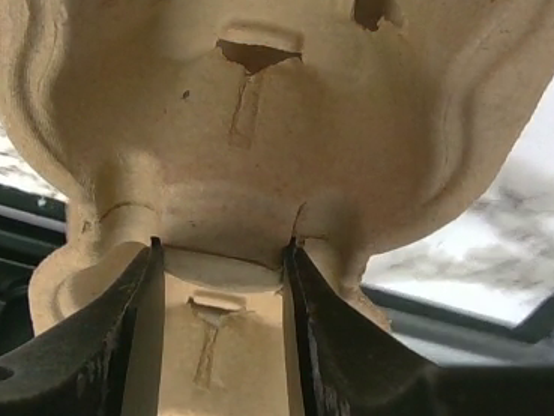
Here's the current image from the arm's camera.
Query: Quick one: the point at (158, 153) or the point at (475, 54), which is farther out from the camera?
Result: point at (158, 153)
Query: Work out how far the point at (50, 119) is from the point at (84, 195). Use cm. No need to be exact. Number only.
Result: 2
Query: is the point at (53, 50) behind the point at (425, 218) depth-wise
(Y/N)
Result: N
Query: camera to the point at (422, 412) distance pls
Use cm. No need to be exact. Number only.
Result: 4
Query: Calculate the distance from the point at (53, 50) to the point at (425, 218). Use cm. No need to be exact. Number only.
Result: 10
